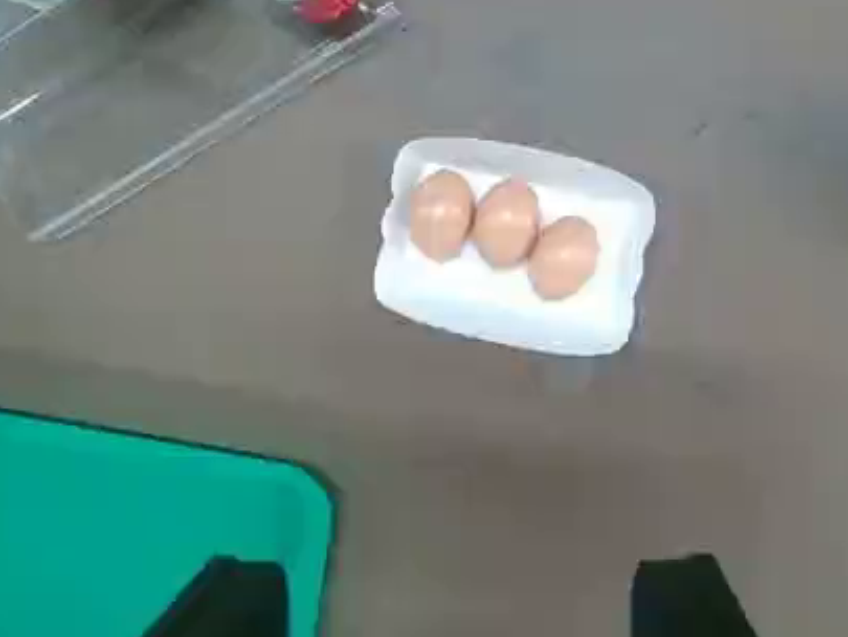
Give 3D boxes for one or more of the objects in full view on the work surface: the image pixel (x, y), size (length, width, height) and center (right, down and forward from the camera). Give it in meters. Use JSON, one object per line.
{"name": "white tray", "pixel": [465, 298], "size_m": [0.173, 0.130, 0.023], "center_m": [0.060, -0.047, 0.536]}

